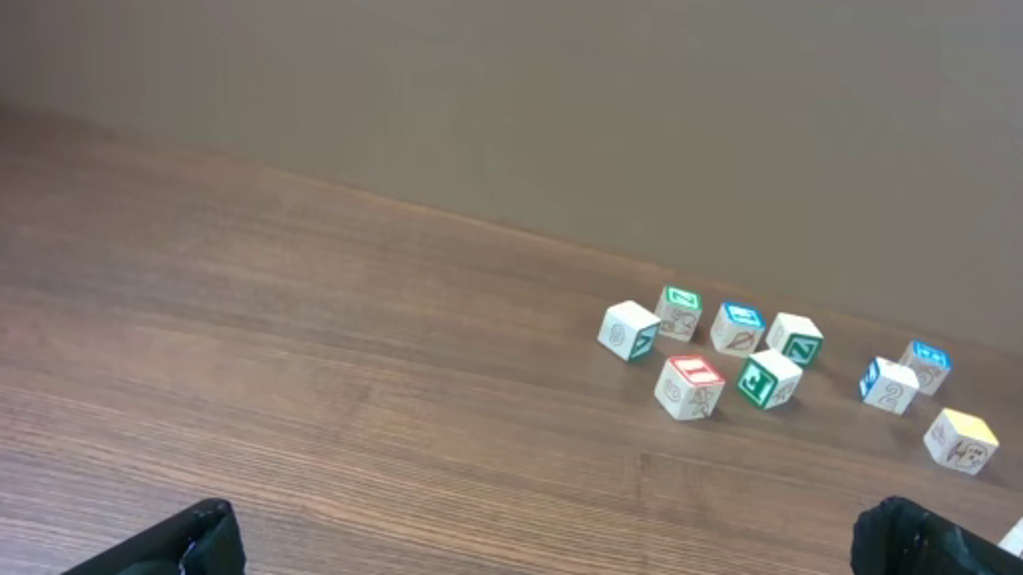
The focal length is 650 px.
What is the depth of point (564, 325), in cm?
49.0
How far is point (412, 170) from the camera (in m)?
0.60
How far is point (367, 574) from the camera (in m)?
0.27
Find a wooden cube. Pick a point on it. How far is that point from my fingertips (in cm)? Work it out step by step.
Where the fingertips would meet: pixel (556, 532), depth ~ 9.5 cm
Wooden cube: pixel (960, 438), depth ~ 44.4 cm
Forward = object depth - fingertip depth = 44.4 - 9.5 = 34.9 cm
Right of the fingertips ~ 27.6 cm
Down from the fingertips ~ 5.9 cm
Total distance = sqrt(forward**2 + right**2 + down**2) = sqrt(34.9**2 + 27.6**2 + 5.9**2) = 44.9 cm
